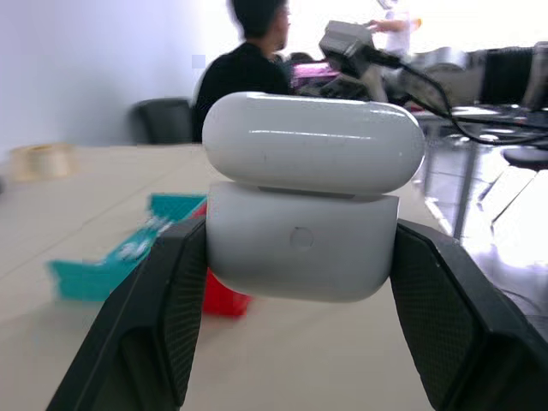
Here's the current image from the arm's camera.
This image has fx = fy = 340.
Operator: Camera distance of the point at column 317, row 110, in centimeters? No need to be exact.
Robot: 8
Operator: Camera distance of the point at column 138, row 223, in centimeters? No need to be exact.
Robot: 45
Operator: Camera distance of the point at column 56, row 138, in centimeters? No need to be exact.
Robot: 84
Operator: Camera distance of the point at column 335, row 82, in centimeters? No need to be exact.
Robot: 40
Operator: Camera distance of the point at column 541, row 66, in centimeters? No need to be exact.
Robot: 32
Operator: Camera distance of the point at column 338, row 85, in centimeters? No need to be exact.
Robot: 39
